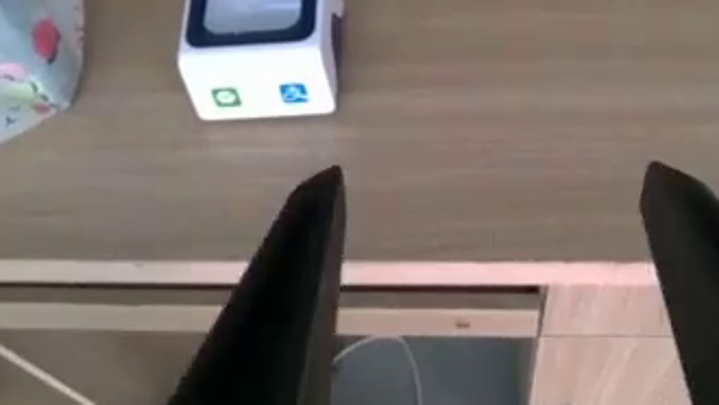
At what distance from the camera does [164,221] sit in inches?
18.26

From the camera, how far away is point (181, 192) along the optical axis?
474 millimetres

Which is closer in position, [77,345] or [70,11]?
[70,11]

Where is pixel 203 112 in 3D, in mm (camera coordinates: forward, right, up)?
(496, -103, 61)

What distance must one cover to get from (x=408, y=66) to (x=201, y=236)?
0.186 meters

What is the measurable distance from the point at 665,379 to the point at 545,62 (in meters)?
0.324

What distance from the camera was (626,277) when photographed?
0.413 m

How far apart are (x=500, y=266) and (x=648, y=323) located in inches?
6.58

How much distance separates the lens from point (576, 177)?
0.437 meters

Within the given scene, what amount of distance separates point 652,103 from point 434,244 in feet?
0.593

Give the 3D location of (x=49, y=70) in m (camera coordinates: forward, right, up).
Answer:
(0.505, -0.207, 0.089)

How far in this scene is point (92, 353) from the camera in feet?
2.796

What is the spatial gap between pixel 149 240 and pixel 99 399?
1.634 ft

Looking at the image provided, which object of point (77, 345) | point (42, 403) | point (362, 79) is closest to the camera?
point (362, 79)

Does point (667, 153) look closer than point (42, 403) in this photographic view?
Yes

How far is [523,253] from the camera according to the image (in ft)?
1.356

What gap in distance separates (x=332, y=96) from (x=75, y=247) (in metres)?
0.188

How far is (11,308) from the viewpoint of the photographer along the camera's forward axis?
585 millimetres

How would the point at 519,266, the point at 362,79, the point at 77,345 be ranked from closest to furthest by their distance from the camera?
the point at 519,266 < the point at 362,79 < the point at 77,345

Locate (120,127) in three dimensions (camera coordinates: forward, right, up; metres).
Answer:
(0.513, -0.163, 0.052)

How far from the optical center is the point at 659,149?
1.444 feet

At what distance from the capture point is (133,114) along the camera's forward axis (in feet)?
1.700
